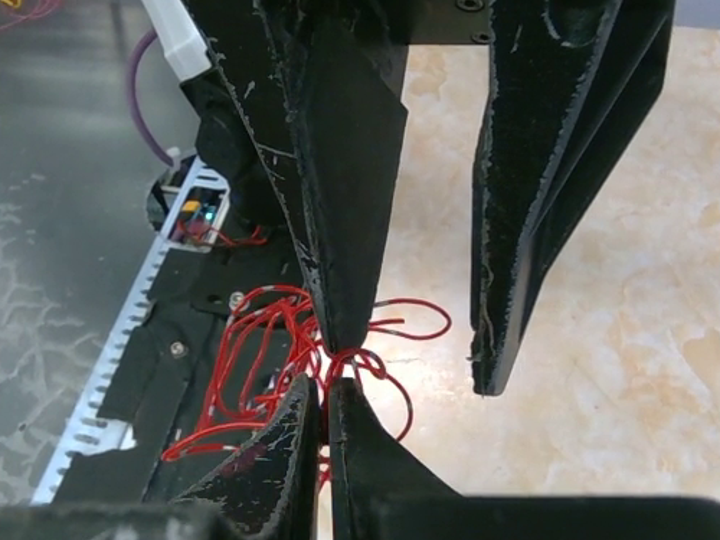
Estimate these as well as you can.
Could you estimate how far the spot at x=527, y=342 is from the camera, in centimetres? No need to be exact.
40 centimetres
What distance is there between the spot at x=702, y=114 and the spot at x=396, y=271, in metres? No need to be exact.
0.28 metres
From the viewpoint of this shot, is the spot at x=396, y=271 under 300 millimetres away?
Nope
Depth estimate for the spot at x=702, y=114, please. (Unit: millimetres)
497 millimetres
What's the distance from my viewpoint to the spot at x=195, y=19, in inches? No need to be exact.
4 inches
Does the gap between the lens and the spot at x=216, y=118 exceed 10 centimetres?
Yep
